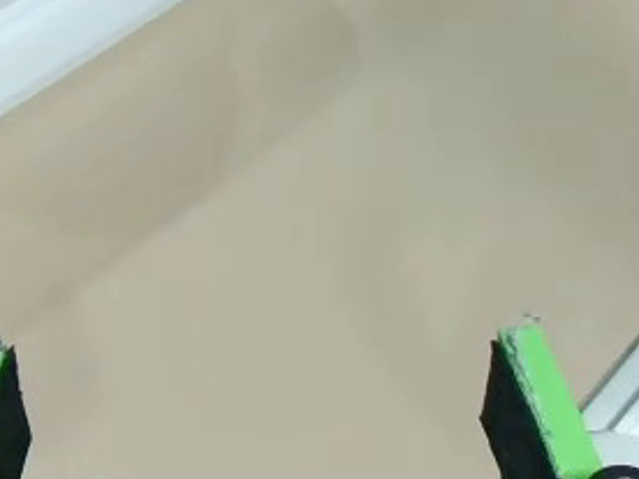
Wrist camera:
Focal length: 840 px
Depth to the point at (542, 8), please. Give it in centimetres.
about 58.7 cm

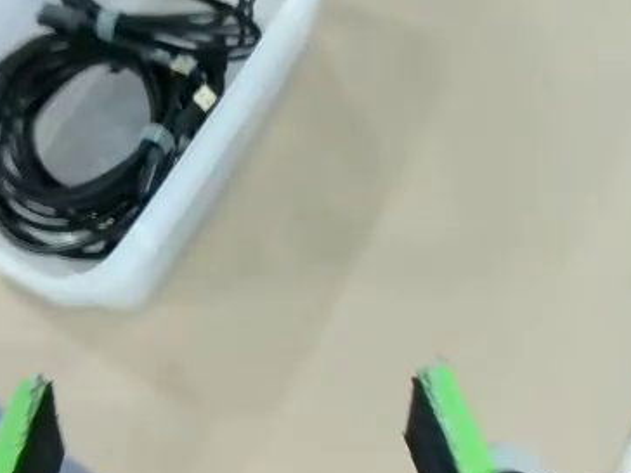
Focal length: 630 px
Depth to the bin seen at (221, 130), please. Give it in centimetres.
about 33.9 cm

